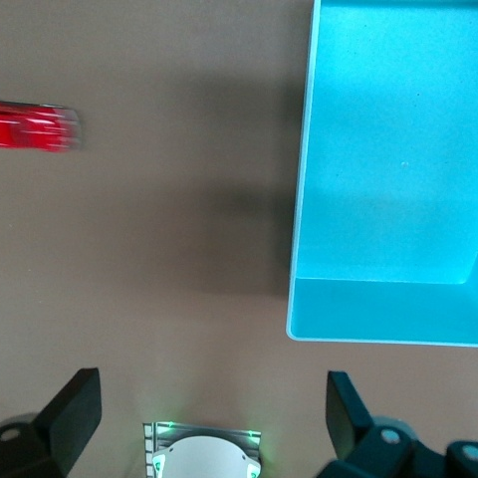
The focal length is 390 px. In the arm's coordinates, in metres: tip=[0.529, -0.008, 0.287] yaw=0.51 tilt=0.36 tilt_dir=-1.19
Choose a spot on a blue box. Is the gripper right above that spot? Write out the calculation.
Blue box: at (399, 329)
Going straight down, the gripper lands at: (242, 173)
Error right in the picture ≈ 0.169 m
Error up in the picture ≈ -0.144 m
Picture right, in the arm's axes = (cos(yaw), sin(yaw)) = (cos(0.51), sin(0.51)) = (0.873, 0.488)
Picture up, in the arm's axes = (-sin(yaw), cos(yaw)) = (-0.488, 0.873)
Move = error right × picture right + error up × picture up = 0.169 × (0.873, 0.488) + (-0.144) × (-0.488, 0.873) = (0.218, -0.043) m
Target = tip + move = (0.529, -0.008) + (0.218, -0.043) = (0.747, -0.051) m
Distance to move = √(0.218² + (-0.043)²) = 0.222 m
Lined up (within 0.02 m)? 0.222 ≥ 0.02, so no
